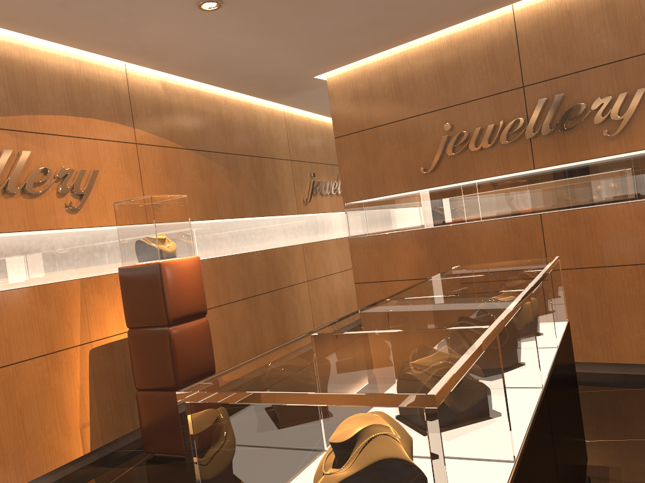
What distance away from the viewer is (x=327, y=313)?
804cm

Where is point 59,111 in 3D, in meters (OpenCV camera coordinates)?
(-2.10, -1.03, 4.46)

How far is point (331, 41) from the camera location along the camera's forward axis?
17.2ft

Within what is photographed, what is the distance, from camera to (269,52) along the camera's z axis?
528 cm

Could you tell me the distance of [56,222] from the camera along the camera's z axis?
4323 mm

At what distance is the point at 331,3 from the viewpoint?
172 inches

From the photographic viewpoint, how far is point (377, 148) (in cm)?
601

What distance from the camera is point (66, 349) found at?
4275 millimetres

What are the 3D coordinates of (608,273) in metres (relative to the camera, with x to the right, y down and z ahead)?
(2.41, 0.27, 4.73)

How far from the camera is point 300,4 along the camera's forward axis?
430 centimetres

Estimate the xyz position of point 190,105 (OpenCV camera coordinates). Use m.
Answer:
(-1.39, -1.43, 5.90)

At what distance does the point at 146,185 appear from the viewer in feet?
17.1

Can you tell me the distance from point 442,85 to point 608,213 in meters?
1.95

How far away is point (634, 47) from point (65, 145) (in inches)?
181

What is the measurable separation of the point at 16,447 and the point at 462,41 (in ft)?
16.4

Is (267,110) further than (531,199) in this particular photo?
Yes

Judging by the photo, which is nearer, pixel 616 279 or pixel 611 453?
pixel 611 453

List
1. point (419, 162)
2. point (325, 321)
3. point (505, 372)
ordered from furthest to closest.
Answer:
point (325, 321) > point (419, 162) > point (505, 372)

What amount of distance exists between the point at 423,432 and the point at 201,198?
5148mm

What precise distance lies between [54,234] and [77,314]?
2.13 ft

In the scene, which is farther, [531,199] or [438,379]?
[531,199]

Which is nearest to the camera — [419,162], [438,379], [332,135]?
[438,379]

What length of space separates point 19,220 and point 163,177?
5.20 ft
